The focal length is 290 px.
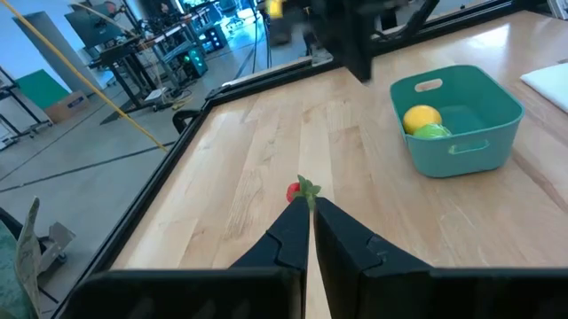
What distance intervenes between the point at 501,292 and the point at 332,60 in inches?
26.61

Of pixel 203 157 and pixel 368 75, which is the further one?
pixel 203 157

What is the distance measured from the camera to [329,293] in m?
0.086

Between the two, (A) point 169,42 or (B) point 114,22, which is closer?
(B) point 114,22

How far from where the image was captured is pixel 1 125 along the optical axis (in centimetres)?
479.8

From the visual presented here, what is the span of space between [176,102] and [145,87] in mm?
791

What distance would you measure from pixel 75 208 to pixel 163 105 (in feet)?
6.854

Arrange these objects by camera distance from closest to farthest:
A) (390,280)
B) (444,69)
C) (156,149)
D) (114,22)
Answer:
(390,280), (444,69), (156,149), (114,22)

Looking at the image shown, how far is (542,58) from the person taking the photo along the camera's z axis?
0.412m

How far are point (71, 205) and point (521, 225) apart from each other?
3.284 meters

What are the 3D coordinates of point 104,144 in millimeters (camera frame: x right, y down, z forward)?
(-2387, -228, 3739)

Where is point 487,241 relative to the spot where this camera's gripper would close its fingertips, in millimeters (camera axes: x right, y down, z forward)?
(152, 45, 120)

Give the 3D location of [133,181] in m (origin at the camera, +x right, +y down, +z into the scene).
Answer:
(-1.393, 0.174, 2.608)

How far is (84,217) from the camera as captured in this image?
237.6cm

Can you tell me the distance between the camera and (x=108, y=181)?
2.801 meters

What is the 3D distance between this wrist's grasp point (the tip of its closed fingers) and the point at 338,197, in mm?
231

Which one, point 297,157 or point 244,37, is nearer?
point 297,157

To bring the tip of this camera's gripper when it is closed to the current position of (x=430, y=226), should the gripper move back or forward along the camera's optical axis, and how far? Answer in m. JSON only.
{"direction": "forward", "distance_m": 0.149}

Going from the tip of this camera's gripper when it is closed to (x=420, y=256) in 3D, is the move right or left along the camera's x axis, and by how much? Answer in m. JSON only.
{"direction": "right", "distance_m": 0.102}

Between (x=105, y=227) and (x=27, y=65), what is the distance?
4.579 m

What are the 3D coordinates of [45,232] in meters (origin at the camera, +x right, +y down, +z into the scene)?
(-2.024, 0.594, 2.391)

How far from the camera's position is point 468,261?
0.724ft

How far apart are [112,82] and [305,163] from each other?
5.871 meters

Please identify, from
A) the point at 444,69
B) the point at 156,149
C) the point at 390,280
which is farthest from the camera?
the point at 156,149

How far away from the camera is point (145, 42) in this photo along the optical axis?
3864 millimetres

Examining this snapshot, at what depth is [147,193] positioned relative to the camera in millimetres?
478

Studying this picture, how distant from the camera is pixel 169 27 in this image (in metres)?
4.354
